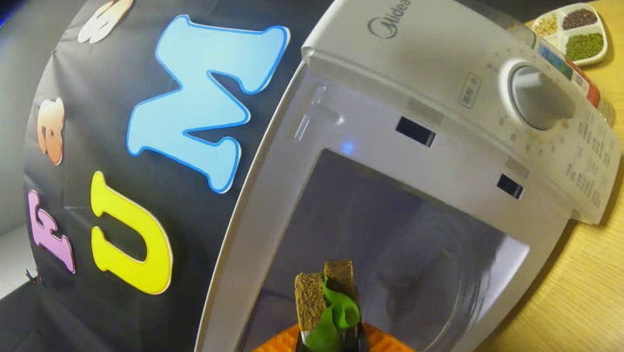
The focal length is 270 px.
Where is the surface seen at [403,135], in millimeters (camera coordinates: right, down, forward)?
(45, -24, 131)

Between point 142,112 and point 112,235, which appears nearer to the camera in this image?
point 142,112

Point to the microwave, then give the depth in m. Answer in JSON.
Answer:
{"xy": [425, 156], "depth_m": 0.132}

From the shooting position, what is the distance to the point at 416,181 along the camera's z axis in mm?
135

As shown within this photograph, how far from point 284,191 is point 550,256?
0.20m

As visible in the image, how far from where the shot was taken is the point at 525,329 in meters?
0.12

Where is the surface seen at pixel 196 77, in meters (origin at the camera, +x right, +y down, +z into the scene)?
(-0.220, -0.224, 0.466)

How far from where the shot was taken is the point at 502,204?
132mm

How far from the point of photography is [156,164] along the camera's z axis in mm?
508

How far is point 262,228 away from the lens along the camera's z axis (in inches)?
5.50

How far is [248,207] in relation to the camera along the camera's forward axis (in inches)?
5.44

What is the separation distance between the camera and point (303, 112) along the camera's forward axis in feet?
0.43

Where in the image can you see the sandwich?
(324, 315)

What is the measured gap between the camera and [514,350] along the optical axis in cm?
12.1

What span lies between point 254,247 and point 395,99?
4.42 inches

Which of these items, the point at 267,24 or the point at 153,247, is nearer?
the point at 267,24

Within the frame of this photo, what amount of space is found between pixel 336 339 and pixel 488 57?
16.6 cm

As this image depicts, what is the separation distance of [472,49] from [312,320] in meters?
0.16

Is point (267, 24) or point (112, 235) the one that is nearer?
point (267, 24)
